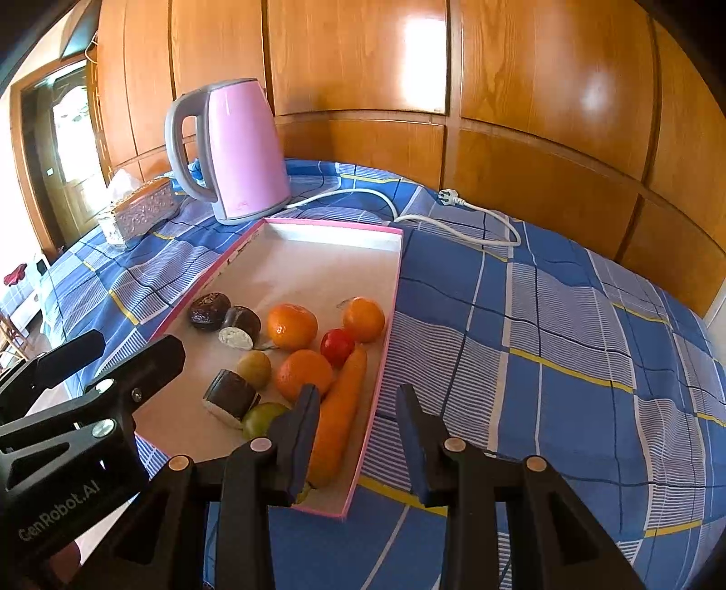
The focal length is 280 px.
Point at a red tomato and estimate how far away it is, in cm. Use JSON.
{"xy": [337, 346], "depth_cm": 19.7}
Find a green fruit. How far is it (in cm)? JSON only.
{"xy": [261, 417], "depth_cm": 15.2}
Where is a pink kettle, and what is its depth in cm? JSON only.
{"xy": [231, 150], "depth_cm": 32.9}
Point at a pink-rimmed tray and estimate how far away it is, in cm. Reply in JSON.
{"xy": [336, 226], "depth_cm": 33.0}
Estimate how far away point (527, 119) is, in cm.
30.4
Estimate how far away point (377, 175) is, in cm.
48.3
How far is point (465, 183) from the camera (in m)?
0.436
